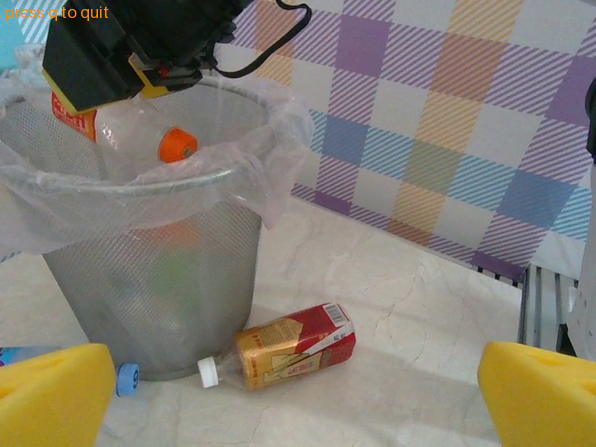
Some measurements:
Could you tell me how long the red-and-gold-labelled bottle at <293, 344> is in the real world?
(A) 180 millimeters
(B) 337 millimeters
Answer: A
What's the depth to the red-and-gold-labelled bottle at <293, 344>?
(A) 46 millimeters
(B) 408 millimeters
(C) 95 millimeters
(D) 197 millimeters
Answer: B
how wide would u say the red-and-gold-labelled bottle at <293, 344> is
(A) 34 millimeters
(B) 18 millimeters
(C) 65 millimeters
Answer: C
